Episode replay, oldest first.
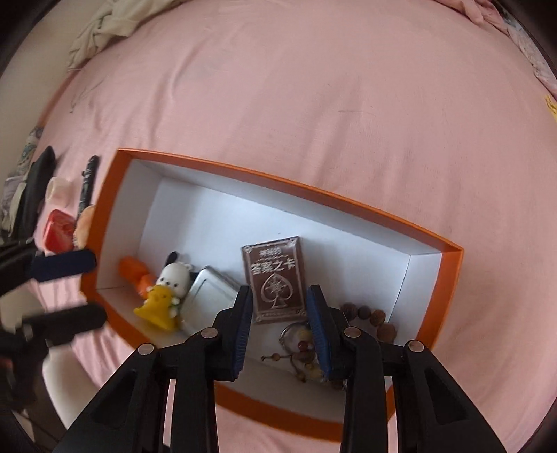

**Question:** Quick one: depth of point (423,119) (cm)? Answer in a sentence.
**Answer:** The camera depth at point (423,119) is 15.4 centimeters.

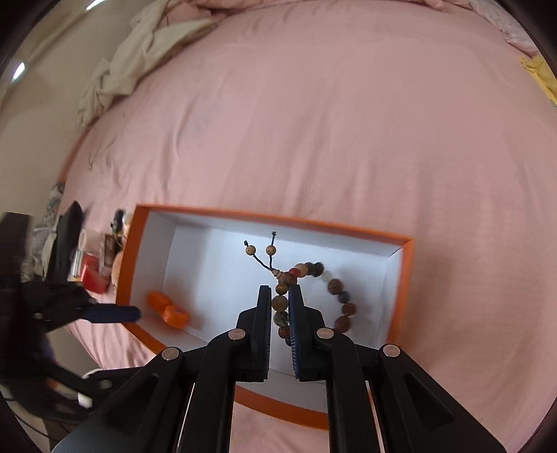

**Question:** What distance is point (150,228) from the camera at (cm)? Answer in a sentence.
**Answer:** The depth of point (150,228) is 19.3 centimeters.

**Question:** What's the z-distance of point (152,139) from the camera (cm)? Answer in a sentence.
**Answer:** In camera coordinates, point (152,139) has a depth of 26.0 centimeters.

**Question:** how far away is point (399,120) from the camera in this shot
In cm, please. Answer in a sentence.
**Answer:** Seen from the camera, point (399,120) lies at a depth of 17.9 centimeters.

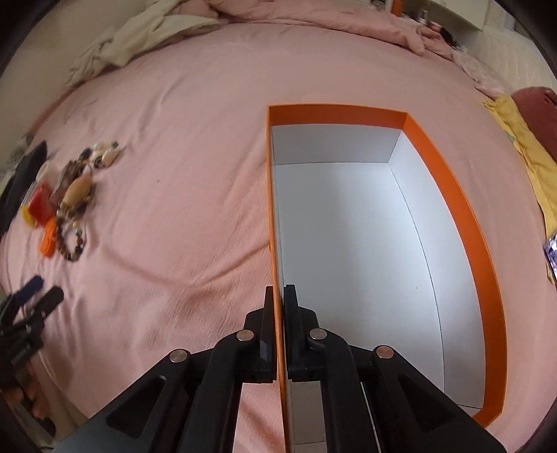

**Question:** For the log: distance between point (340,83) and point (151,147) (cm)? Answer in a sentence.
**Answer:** The estimated distance from point (151,147) to point (340,83) is 30.8 centimeters.

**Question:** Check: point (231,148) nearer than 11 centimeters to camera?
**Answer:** No.

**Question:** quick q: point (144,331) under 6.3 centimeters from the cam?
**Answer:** No.

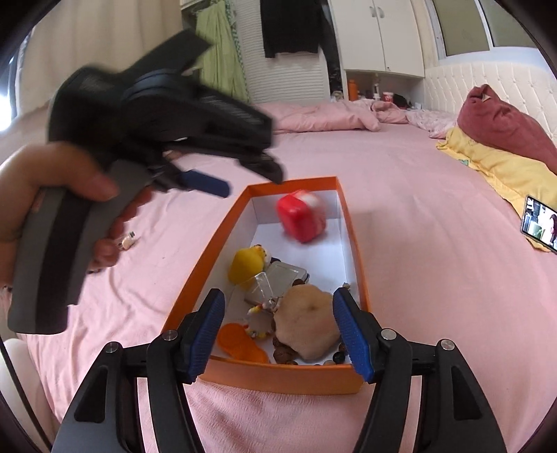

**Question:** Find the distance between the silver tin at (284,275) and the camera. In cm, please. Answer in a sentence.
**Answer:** From the lens, the silver tin at (284,275) is about 20.3 centimeters away.

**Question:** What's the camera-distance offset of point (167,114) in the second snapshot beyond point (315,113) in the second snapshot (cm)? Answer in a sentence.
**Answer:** The additional distance from the camera to point (167,114) in the second snapshot, beyond point (315,113) in the second snapshot, is 6.5 centimeters.

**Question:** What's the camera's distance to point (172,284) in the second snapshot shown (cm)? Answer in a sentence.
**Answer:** In camera coordinates, point (172,284) in the second snapshot shown has a depth of 19.6 centimeters.

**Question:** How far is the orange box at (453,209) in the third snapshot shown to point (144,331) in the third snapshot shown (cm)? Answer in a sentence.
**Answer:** In the real scene, the orange box at (453,209) in the third snapshot shown and point (144,331) in the third snapshot shown are separated by 25.1 centimeters, point to point.

